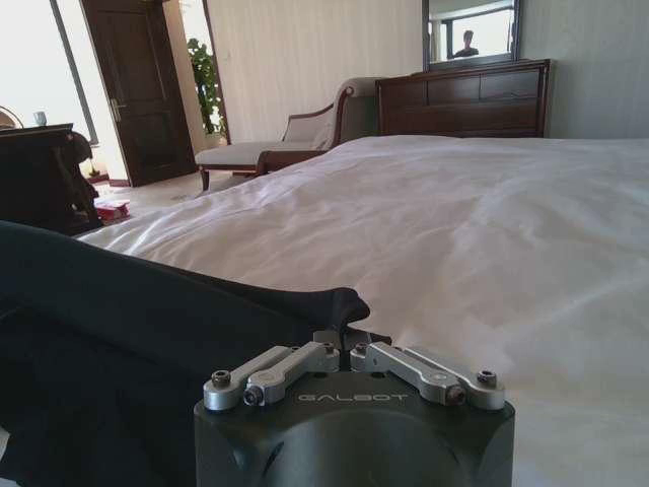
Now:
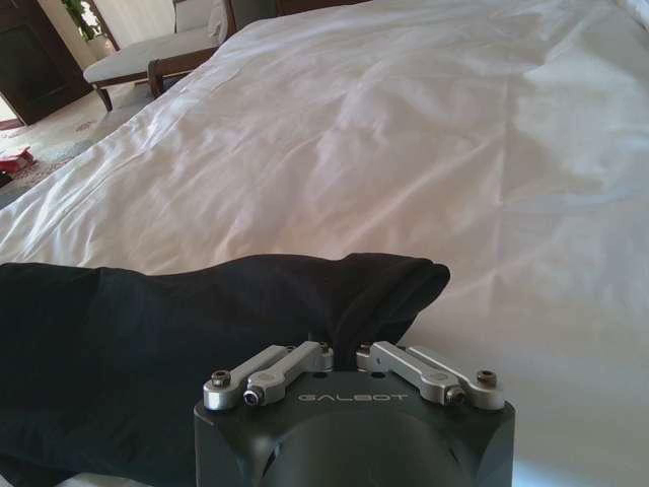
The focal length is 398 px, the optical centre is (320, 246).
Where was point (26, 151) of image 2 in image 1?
[124, 205]
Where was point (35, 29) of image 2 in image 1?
[171, 117]
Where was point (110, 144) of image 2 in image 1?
[219, 198]
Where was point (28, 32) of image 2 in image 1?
[165, 119]
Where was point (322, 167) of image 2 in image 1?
[462, 254]
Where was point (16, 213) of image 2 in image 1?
[117, 233]
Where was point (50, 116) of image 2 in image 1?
[154, 183]
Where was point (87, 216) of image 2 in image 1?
[190, 246]
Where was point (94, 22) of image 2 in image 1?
[217, 122]
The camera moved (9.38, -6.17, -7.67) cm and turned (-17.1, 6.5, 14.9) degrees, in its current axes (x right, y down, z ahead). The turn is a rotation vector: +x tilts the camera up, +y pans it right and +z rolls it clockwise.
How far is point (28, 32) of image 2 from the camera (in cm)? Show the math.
Same point in image 1: (165, 119)
Lens distortion: small
With the camera's turn undone = (165, 119) rotated by (17.1, -6.5, -14.9) degrees = (31, 22)
Parallax in y = 22 - 32 = -10 px
Pixels from centre = 22 - 246 = -224 px
Depth = (focal length * move down - pixels from centre * move ahead) / parallax = (398 * (-6.17) - (-224) * (-7.67)) / (-10) = (-2455.66 - 1718.08) / (-10) = -4173.74 / (-10) = 417.4 cm
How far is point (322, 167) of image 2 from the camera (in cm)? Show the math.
Same point in image 1: (462, 254)
Lens distortion: small
With the camera's turn undone = (462, 254) rotated by (17.1, -6.5, -14.9) degrees = (401, 103)
Parallax in x = 401 - 322 = 79 px
Pixels from centre = 401 - 320 = 81 px
Depth = (focal length * move right - pixels from centre * move ahead) / parallax = (398 * 9.38 - 81 * (-7.67)) / 79 = (3733.24 - (-621.27)) / 79 = 4354.51 / 79 = 55.1 cm
